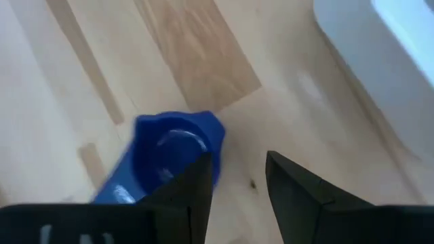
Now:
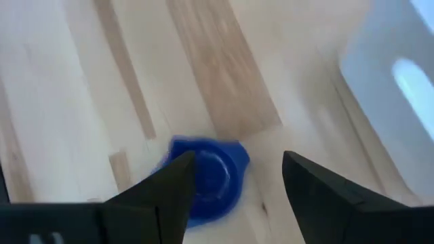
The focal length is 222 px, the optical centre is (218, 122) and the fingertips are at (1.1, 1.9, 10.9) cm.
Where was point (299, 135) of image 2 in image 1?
[282, 98]
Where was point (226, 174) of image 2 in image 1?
[203, 147]
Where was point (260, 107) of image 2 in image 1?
[235, 69]
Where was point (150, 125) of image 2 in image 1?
[116, 108]
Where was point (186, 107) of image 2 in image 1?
[152, 82]
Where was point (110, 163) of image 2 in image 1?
[79, 157]
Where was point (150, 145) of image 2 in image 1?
[119, 130]
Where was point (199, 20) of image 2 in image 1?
out of view
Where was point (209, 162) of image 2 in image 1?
[181, 139]
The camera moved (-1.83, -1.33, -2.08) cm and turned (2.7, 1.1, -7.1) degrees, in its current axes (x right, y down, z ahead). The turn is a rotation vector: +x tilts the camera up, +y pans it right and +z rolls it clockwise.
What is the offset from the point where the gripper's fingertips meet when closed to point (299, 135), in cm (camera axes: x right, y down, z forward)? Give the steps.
Same point in image 1: (282, 98)
Lens distortion: small
Without the rotation = (282, 98) rotated by (-2.7, -1.1, 7.1) degrees = (279, 116)
Parallax in x = 279 - 299 = -20 px
Pixels from centre = 279 - 218 = 61 px
Depth = (focal length * move right - pixels from centre * move ahead) / parallax = (222 * (-1.83) - 61 * (-2.08)) / (-20) = (-406.26 - (-126.88)) / (-20) = -279.38 / (-20) = 14.0 cm
Right of the camera = (x - centre x) * depth / focal length = (299 - 218) * 14.0 / 222 = 5.1 cm
Down from the camera = (y - centre y) * depth / focal length = (135 - 122) * 14.0 / 222 = 0.8 cm
From the fingertips = (right, down, depth) - fingertips = (5.1, 0.8, 14.0) - (1.1, 1.9, 10.9) = (4.0, -1.1, 3.1) cm
Between the fingers? no
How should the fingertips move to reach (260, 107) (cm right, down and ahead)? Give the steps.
Same point in image 1: (235, 69)
Lens distortion: small
Without the rotation = (235, 69) rotated by (-2.7, -1.1, 7.1) degrees = (236, 82)
Parallax in y = 82 - 107 = -25 px
Pixels from centre = 82 - 122 = -40 px
Depth = (focal length * move down - pixels from centre * move ahead) / parallax = (222 * (-1.33) - (-40) * (-2.08)) / (-25) = (-295.26 - 83.2) / (-25) = -378.46 / (-25) = 15.1 cm
Right of the camera = (x - centre x) * depth / focal length = (260 - 218) * 15.1 / 222 = 2.9 cm
Down from the camera = (y - centre y) * depth / focal length = (107 - 122) * 15.1 / 222 = -1.0 cm
From the fingertips = (right, down, depth) - fingertips = (2.9, -1.0, 15.1) - (1.1, 1.9, 10.9) = (1.8, -2.9, 4.2) cm
Between the fingers? no
